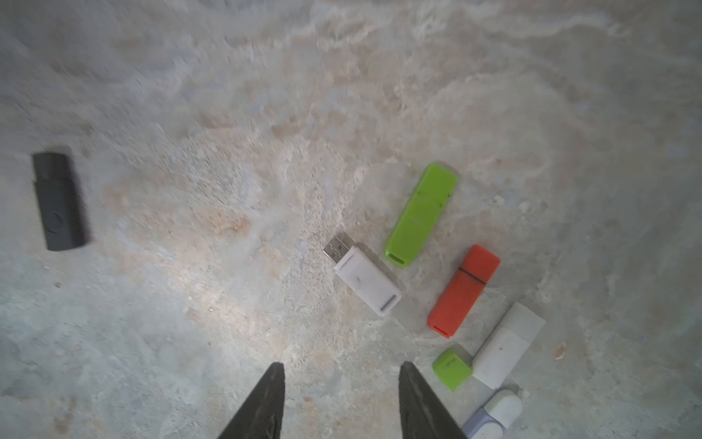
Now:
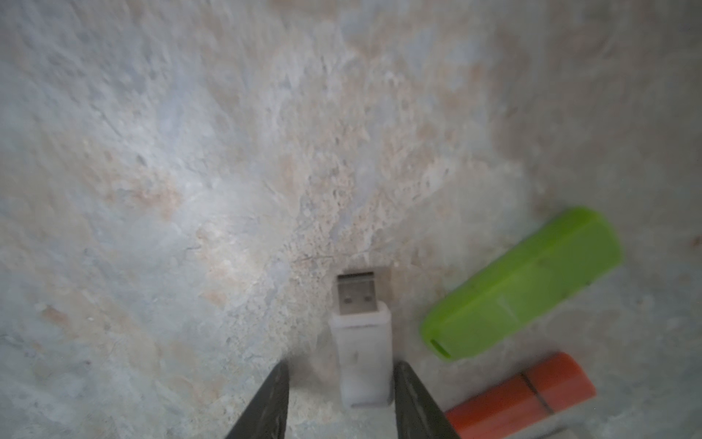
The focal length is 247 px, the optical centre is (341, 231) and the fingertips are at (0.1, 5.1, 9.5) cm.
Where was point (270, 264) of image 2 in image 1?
[297, 244]
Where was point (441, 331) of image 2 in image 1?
[391, 246]
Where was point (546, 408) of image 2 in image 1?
[479, 281]
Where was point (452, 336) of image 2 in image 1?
[398, 247]
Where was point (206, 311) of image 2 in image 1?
[270, 283]
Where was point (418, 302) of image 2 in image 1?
[378, 240]
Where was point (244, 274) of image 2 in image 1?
[286, 254]
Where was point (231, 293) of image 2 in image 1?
[281, 268]
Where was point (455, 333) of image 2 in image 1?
[398, 245]
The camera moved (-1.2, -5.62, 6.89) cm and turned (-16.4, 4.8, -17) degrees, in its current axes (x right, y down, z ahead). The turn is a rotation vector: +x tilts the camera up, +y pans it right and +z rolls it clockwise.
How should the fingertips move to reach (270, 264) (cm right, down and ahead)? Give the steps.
Match in image 1: (297, 244)
Lens distortion: small
Corrected for the turn = (297, 244) rotated by (16.4, -4.8, 17) degrees = (282, 155)
Shift in y = 155 - 264 = -109 px
Pixels from centre = 155 - 231 = -76 px
Depth = (focal length * move down - pixels from centre * move ahead) / shift = (247 * (-5.62) - (-76) * 6.89) / (-109) = (-1388.14 - (-523.64)) / (-109) = -864.5 / (-109) = 7.9 cm
Right of the camera = (x - centre x) * depth / focal length = (270 - 341) * 7.9 / 247 = -2.3 cm
Down from the camera = (y - centre y) * depth / focal length = (264 - 231) * 7.9 / 247 = 1.1 cm
Offset = (right, down, depth) - fingertips = (-2.3, 1.1, 7.9) - (0.1, 5.1, 9.5) = (-2.4, -4.0, -1.6) cm
If I closed now, would that point be between the fingertips? no
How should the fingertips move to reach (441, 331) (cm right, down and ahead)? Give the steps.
Match in image 1: (391, 246)
Lens distortion: small
Corrected for the turn = (391, 246) rotated by (16.4, -4.8, 17) degrees = (375, 187)
Shift in y = 187 - 331 = -144 px
Pixels from centre = 187 - 231 = -44 px
Depth = (focal length * move down - pixels from centre * move ahead) / shift = (247 * (-5.62) - (-44) * 6.89) / (-144) = (-1388.14 - (-303.16)) / (-144) = -1084.98 / (-144) = 7.5 cm
Right of the camera ≈ 3.1 cm
Down from the camera ≈ 2.9 cm
Offset = (right, down, depth) - fingertips = (3.1, 2.9, 7.5) - (0.1, 5.1, 9.5) = (3.0, -2.2, -2.0) cm
If I closed now, would that point be between the fingertips? no
